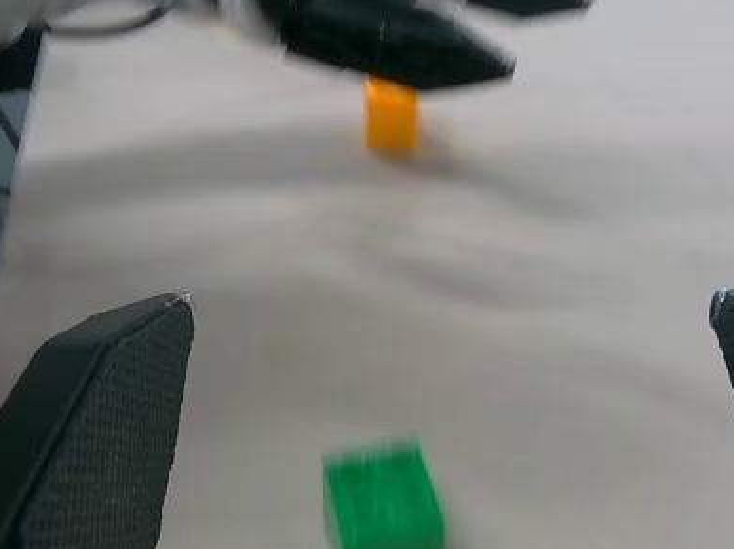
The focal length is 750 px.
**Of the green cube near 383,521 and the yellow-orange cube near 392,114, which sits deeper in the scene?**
yellow-orange cube

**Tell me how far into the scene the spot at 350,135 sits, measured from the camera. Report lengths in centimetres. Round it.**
44

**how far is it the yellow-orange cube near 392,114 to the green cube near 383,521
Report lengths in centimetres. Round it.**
25

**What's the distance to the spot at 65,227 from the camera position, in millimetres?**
368

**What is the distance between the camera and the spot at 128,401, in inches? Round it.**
3

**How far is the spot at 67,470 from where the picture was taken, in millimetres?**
65

